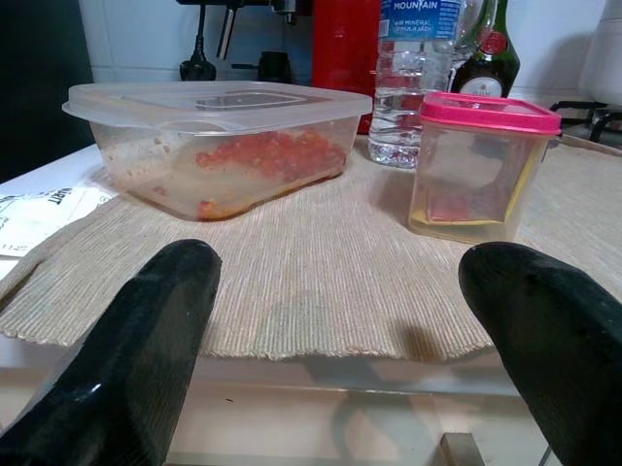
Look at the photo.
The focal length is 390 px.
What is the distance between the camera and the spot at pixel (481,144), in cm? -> ~18.7 cm
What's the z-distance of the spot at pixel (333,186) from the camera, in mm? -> ~275 mm
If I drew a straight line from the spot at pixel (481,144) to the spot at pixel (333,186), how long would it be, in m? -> ~0.110 m
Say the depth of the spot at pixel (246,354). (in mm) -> ~128 mm
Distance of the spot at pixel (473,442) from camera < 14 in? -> yes
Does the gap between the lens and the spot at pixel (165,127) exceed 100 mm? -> yes
